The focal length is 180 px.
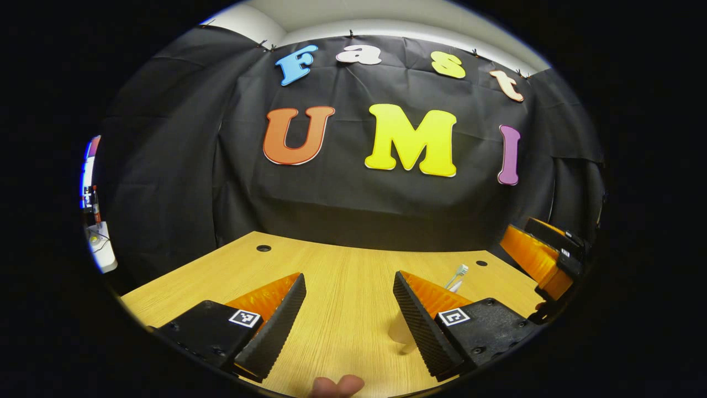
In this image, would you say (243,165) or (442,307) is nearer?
(442,307)

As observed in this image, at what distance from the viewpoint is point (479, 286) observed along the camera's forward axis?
0.323 meters

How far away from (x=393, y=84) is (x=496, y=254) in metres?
0.952

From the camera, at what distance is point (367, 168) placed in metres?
0.584

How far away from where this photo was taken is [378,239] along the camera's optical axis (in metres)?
0.610

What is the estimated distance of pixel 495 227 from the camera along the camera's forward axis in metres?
0.575

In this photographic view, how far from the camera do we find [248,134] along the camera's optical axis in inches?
21.87

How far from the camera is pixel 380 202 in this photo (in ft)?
1.934

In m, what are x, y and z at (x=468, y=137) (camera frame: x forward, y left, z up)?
(0.521, -0.440, 0.281)

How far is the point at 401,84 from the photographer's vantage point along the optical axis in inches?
21.14

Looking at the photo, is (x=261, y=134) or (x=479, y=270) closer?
(x=479, y=270)

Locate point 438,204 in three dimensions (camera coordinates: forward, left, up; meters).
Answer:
(0.571, -0.304, -0.006)

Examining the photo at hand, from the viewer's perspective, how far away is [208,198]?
0.501 m

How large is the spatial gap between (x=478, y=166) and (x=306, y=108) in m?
0.708

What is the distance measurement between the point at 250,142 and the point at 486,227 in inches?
40.80

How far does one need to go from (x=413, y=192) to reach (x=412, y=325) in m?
0.537

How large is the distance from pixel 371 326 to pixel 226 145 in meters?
0.762

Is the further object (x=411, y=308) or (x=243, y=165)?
(x=243, y=165)

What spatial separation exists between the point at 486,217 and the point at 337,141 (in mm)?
677

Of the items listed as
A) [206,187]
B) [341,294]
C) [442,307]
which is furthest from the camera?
[206,187]

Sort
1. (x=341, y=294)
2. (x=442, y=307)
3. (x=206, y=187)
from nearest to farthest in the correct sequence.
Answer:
1. (x=442, y=307)
2. (x=341, y=294)
3. (x=206, y=187)

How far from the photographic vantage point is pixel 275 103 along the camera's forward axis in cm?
59.0

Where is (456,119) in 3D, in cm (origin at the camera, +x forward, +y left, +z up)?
(51.9, -40.0, 36.0)
